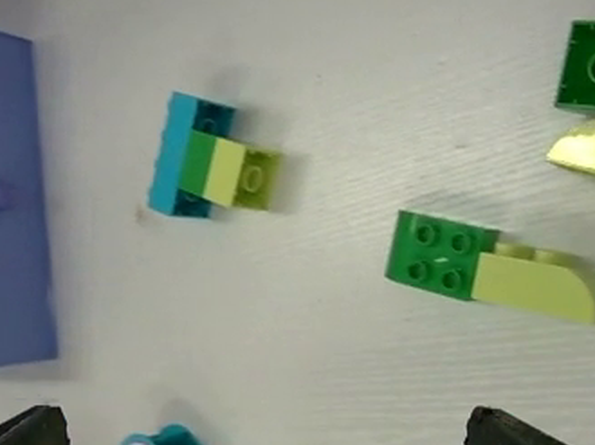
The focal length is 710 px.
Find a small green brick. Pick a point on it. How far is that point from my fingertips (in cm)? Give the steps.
Where the fingertips would meet: at (262, 422), depth: about 14.9 cm
Small green brick: at (199, 159), depth: about 36.3 cm
Ahead = object depth - fingertip depth = 36.3 - 14.9 = 21.4 cm
Right of the fingertips: about -3.2 cm
Down from the fingertips: about -10.4 cm
Distance = sqrt(ahead^2 + right^2 + down^2) = sqrt(21.4^2 + (-3.2)^2 + (-10.4)^2) = 24.0 cm
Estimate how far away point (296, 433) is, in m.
0.38
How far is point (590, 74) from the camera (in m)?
0.26
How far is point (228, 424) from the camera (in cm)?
40.5
